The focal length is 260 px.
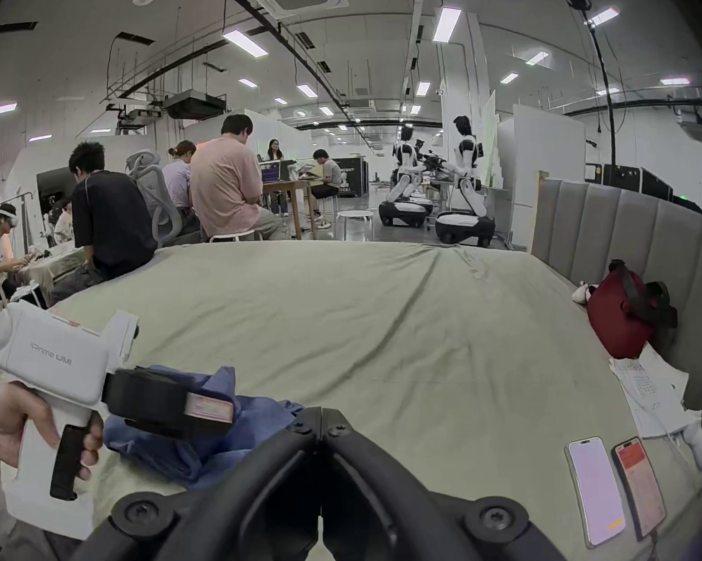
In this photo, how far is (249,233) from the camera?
1553 millimetres

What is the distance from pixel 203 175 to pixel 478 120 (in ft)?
18.760

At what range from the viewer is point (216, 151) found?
128.3cm

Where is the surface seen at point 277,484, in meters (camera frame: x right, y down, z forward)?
(-0.020, 0.060, 0.056)

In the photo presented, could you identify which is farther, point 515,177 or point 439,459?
point 515,177

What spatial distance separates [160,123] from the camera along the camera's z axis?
198.96 inches

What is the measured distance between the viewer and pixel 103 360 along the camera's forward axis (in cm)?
12.7

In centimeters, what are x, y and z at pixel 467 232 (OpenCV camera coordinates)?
(131.8, -55.1, 270.2)

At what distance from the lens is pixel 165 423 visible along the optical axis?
13.9 cm

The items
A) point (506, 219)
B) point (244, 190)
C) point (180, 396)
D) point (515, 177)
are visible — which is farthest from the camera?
point (506, 219)

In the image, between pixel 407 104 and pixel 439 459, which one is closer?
pixel 439 459

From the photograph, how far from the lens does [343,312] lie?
1.769 feet

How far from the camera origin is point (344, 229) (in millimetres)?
2265

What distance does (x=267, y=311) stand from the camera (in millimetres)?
537

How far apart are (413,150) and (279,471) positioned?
3.918 meters

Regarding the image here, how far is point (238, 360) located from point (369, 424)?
0.239 m

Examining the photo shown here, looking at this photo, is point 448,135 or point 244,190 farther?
point 448,135

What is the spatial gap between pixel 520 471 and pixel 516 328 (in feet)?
1.094

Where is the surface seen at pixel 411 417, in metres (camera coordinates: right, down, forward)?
(0.082, 0.174, 0.292)

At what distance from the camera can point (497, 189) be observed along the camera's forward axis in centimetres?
294.7

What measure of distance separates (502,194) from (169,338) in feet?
12.237

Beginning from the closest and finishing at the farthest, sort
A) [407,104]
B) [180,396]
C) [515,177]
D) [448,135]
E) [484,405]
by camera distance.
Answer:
[180,396], [484,405], [515,177], [448,135], [407,104]

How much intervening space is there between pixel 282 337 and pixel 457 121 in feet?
10.283
